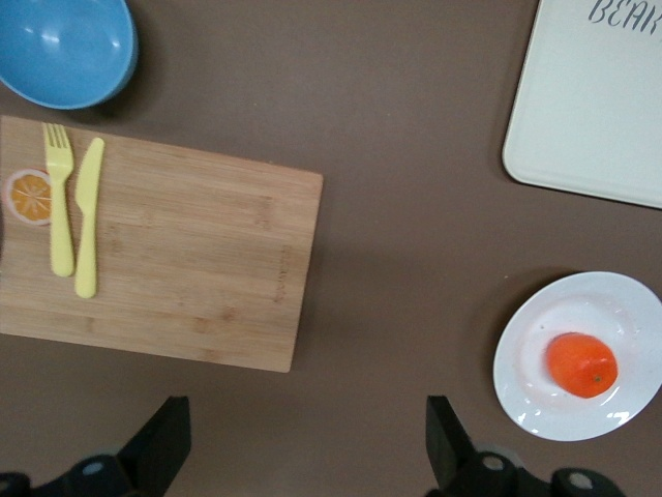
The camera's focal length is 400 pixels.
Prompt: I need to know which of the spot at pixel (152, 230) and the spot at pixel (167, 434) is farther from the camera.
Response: The spot at pixel (152, 230)

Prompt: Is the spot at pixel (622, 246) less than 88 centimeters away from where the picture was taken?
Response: Yes

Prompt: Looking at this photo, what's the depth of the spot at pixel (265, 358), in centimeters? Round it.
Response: About 47 centimeters

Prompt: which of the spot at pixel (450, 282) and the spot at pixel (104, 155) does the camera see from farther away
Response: The spot at pixel (450, 282)

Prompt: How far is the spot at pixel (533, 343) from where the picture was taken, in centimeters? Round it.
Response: About 50 centimeters

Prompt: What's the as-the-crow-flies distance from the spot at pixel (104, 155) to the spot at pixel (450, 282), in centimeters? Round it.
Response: About 40 centimeters

